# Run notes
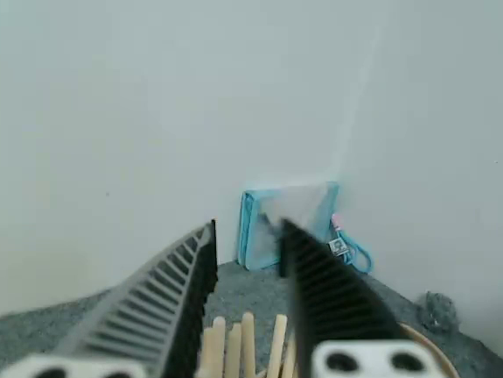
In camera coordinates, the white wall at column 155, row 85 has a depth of 413 millimeters.
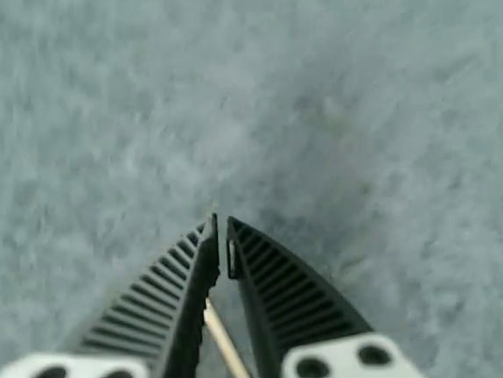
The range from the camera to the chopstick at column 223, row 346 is 181 millimeters.
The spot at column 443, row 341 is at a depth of 212 millimeters.
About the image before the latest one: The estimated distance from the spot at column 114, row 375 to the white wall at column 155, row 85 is 377 millimeters.
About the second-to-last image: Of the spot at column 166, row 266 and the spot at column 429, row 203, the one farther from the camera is the spot at column 429, row 203.
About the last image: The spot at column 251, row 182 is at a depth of 185 millimeters.
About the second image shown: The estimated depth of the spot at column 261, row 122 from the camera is 185 millimeters.
